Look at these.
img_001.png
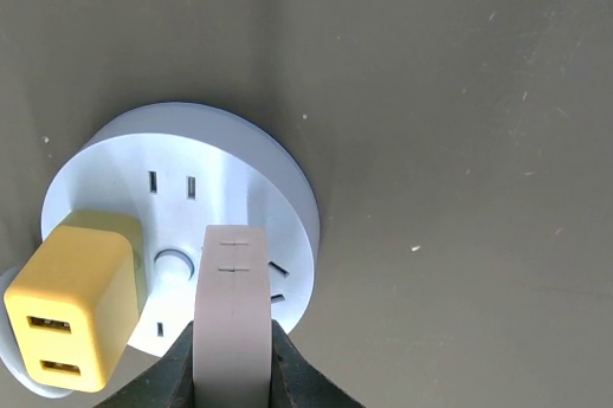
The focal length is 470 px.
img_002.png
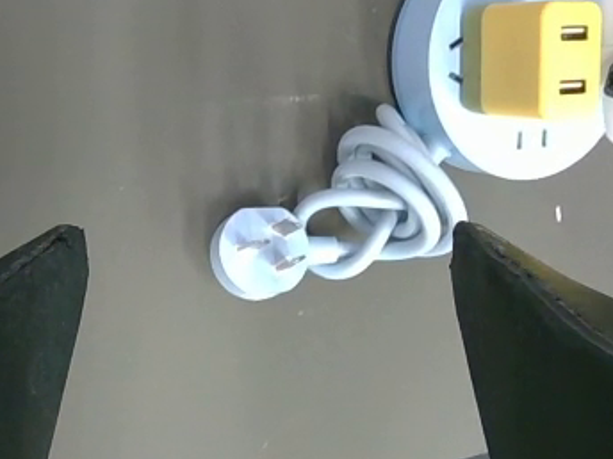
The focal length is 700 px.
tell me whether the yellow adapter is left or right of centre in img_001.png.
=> left
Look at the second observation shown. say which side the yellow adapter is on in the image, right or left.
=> right
